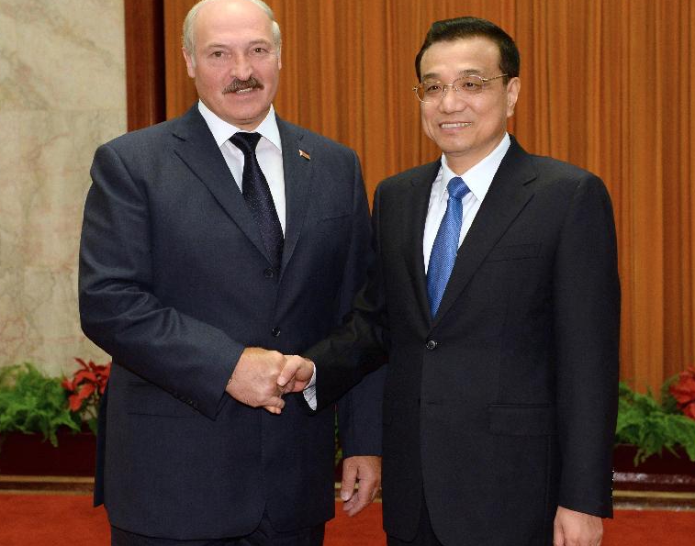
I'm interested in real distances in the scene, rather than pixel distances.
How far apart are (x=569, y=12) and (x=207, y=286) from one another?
13.0ft

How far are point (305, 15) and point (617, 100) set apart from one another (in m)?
1.88

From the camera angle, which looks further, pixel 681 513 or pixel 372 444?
pixel 681 513

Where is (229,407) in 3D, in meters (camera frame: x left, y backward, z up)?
(0.26, -2.12, -0.30)

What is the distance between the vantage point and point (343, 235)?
7.45 ft

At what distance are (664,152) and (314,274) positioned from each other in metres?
3.76

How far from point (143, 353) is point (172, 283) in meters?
0.19

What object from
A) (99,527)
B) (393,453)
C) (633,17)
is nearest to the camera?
(393,453)

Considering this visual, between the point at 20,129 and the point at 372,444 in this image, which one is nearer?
the point at 372,444

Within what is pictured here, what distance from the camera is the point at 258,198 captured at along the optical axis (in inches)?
85.7

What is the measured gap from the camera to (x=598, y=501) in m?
1.88

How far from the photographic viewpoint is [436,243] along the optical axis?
205 centimetres

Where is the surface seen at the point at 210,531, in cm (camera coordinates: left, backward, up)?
(30, -209, -57)

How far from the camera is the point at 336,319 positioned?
2.32m

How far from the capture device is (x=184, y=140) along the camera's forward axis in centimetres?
219

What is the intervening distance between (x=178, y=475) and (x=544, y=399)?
31.8 inches

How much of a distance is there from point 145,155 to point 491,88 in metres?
0.79

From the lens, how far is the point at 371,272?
2288 millimetres

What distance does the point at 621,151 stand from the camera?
17.8 ft

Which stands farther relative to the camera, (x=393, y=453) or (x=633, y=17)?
(x=633, y=17)

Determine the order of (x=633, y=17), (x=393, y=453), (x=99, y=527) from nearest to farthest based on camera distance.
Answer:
(x=393, y=453), (x=99, y=527), (x=633, y=17)

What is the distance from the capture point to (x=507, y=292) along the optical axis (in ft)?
6.38

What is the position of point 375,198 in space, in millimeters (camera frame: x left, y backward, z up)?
(-67, -2312, 180)
